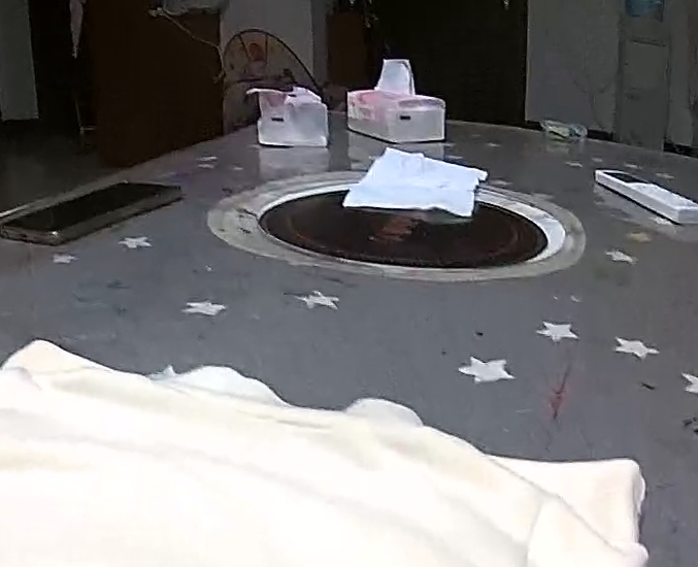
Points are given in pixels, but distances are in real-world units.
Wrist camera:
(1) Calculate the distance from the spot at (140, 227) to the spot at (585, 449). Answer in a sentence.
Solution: The spot at (140, 227) and the spot at (585, 449) sit about 41.1cm from each other.
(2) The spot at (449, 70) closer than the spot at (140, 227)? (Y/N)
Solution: N
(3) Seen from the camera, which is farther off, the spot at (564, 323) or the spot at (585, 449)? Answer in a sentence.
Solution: Between the spot at (564, 323) and the spot at (585, 449), the more distant from the lens is the spot at (564, 323).
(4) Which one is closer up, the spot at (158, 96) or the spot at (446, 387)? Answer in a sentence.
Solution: Measured from the camera, the closer of the spot at (158, 96) and the spot at (446, 387) is the spot at (446, 387).
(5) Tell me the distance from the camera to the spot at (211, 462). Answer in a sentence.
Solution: Measured from the camera, the spot at (211, 462) is 25.4cm away.
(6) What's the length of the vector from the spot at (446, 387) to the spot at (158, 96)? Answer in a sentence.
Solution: The Euclidean distance from the spot at (446, 387) to the spot at (158, 96) measures 393.3cm.
